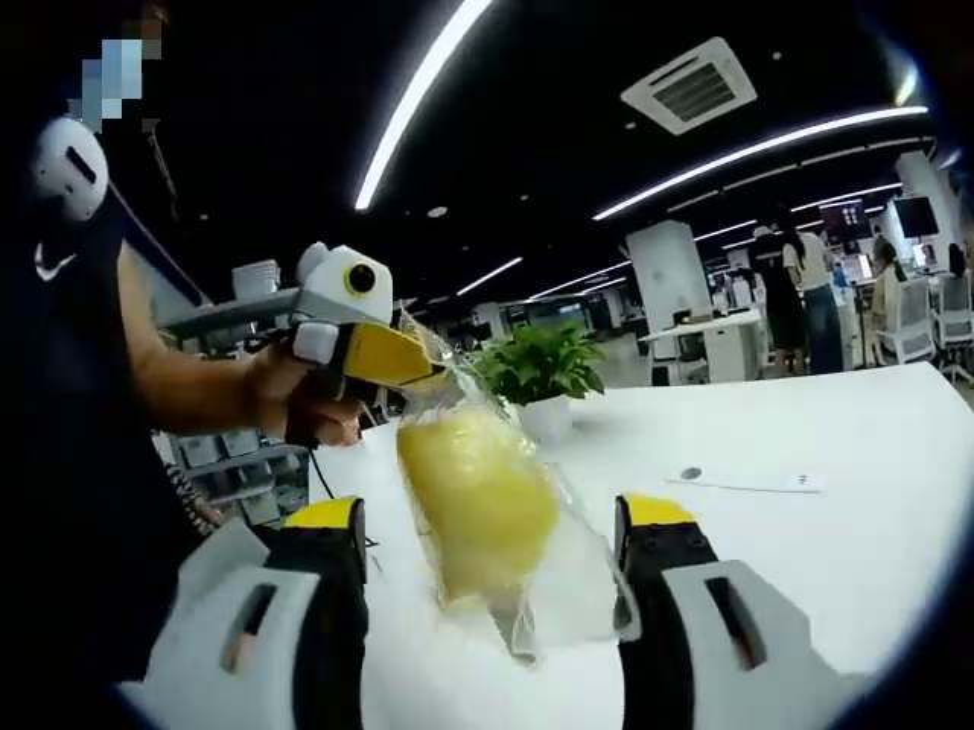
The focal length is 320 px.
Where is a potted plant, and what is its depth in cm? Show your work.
Position in the image: (539, 368)
Opposite edges: (511, 403), (586, 341)
Apparent span = √((586 − 511)² + (403 − 341)²) = 97 px
Real span ≈ 25.9 cm
Depth = focal length × real span / apparent span = 320 × 25.9 / 97 = 85.4 cm
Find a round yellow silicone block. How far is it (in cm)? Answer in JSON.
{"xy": [481, 490], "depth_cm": 9.1}
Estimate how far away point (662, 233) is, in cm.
435.1
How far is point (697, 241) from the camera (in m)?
4.48
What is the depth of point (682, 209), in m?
3.97
